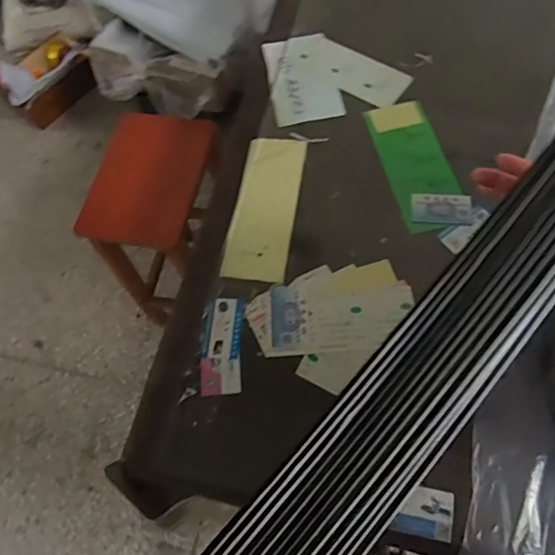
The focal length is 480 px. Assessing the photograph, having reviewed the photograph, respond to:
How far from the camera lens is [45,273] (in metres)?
1.758

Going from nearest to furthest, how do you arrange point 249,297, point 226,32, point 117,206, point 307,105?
1. point 249,297
2. point 307,105
3. point 117,206
4. point 226,32

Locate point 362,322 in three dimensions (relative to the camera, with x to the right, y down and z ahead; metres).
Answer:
(0.120, 0.063, 0.677)

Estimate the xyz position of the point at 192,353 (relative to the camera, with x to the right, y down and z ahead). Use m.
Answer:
(-0.121, 0.108, 0.682)

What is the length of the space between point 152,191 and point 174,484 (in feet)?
2.015

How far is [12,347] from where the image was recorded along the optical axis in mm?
1631

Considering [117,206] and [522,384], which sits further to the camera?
[117,206]

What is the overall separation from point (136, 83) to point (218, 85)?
0.931ft

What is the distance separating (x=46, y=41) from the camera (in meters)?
2.117

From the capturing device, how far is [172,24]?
1522 millimetres

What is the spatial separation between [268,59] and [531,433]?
758mm

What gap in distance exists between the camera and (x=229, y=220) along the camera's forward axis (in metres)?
0.765

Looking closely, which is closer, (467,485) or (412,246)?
(467,485)

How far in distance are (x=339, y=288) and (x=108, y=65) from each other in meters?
1.324

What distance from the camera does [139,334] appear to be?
61.98 inches

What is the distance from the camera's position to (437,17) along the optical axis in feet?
3.521

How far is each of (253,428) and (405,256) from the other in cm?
33.3

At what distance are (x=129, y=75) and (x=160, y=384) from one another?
1.278 meters

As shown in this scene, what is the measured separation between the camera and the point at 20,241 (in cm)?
184.5

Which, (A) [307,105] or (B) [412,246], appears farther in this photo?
(A) [307,105]

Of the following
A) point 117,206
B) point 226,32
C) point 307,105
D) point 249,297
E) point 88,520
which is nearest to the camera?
point 249,297

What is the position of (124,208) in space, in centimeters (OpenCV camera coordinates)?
(-32.0, -14.4, 100.7)

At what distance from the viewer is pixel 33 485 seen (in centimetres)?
140.8
